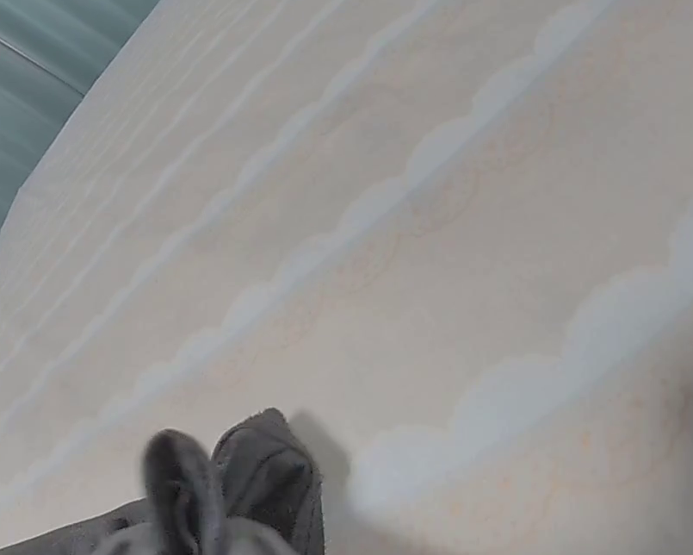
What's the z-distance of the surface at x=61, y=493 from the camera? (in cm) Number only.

17

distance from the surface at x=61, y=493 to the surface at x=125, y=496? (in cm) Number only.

6

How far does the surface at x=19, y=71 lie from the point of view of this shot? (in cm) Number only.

110

